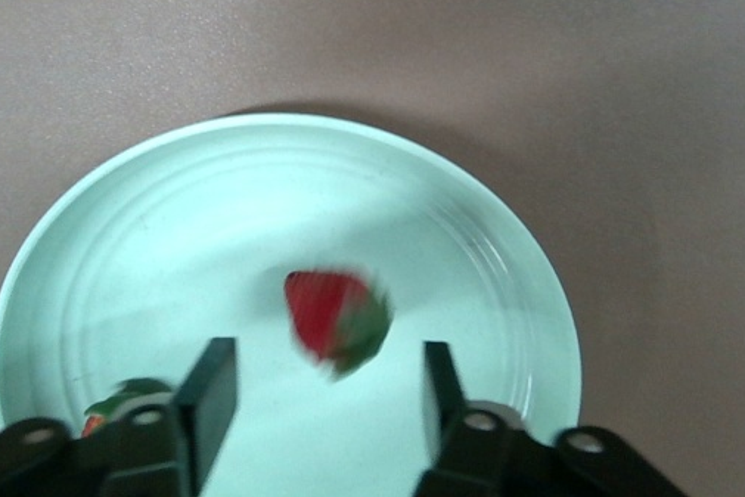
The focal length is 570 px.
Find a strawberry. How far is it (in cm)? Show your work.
Position in the image: (334, 320)
Edge pixels: (305, 350), (360, 277)
Size in pixels = √((360 - 305)² + (350 - 277)²) = 91 px
Actual size ≈ 2.9 cm
Distance from the camera = focal length · actual size / size in pixels = 570 · 2.9 / 91 = 18.2 cm
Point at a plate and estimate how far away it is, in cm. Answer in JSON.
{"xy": [81, 258], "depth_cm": 19.2}
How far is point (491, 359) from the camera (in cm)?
20.9
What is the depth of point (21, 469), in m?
0.10
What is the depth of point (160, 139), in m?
0.17
